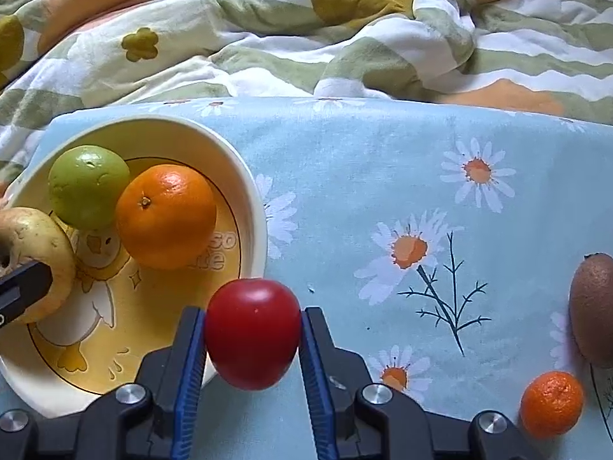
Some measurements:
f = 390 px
Suppose two copies of the orange near 165,216 slid sideways at the same speed in opposite directions. Which way, left or right, is the one that exits the photo first going?

left

Suppose a radar at the camera lens pinged once. Would the echo off the orange near 165,216 arrive before the echo off the cherry tomato near 253,316?

no

If the orange near 165,216 were moved to exactly where the cherry tomato near 253,316 is, would it look bigger in the photo?

yes

If pixels are streamed from the bottom row upward, does the orange near 165,216 arrive after the cherry tomato near 253,316?

yes

